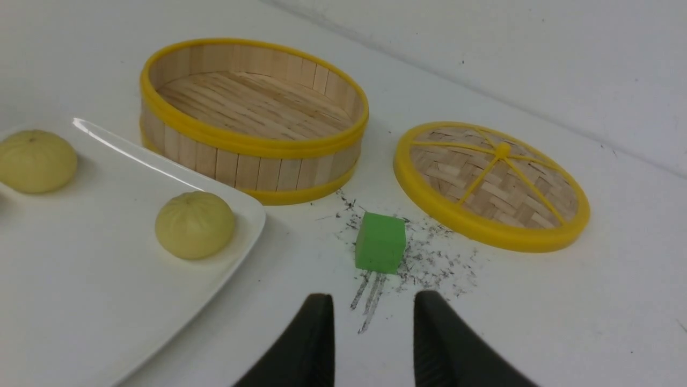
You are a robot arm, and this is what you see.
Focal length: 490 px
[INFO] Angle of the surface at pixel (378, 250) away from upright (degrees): 6 deg
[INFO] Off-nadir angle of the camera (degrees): 54 deg
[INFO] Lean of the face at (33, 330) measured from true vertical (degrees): 89 deg
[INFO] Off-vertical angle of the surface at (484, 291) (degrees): 90 deg
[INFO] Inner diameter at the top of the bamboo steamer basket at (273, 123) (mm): 213 mm
